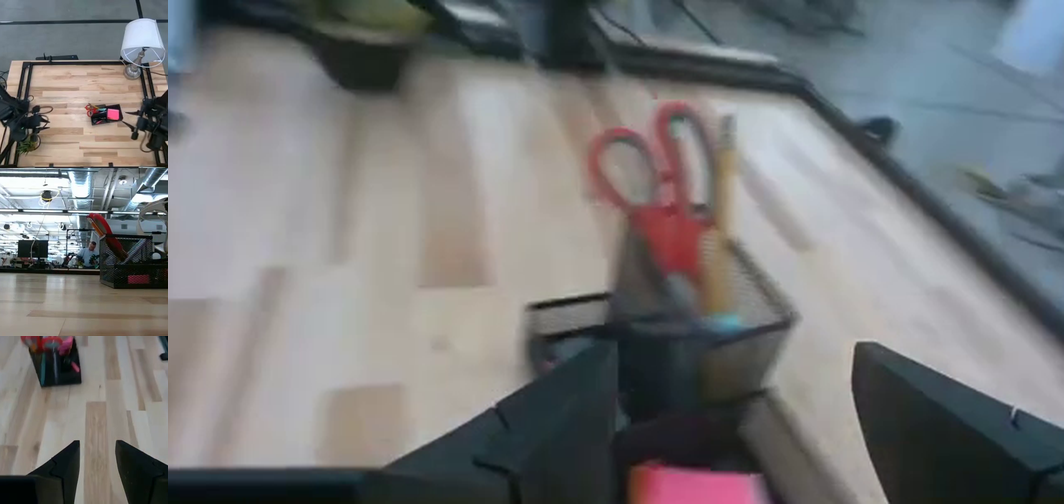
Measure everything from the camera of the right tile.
The yellow pencil located at <723, 215> sits 20.2 centimeters from the gripper's fingertips.
